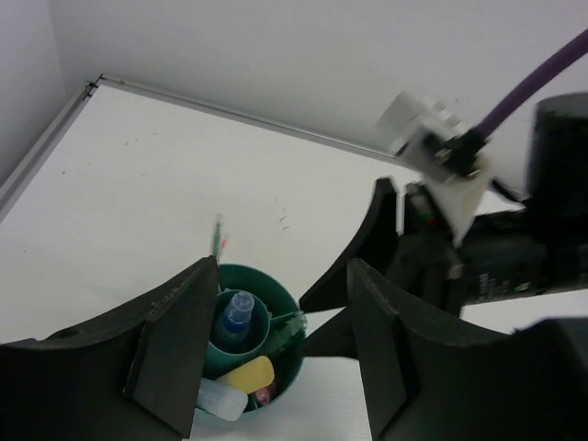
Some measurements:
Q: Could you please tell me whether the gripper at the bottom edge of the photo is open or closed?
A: The gripper is open, with its two fingers spread apart.
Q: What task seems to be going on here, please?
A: Robot arms seem to be placing small items into, or taking them out of, a round teal organiser.
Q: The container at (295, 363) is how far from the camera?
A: 35.4 centimeters.
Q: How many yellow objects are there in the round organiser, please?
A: One yellow object
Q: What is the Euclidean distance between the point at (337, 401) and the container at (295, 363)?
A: 11.3 centimeters.
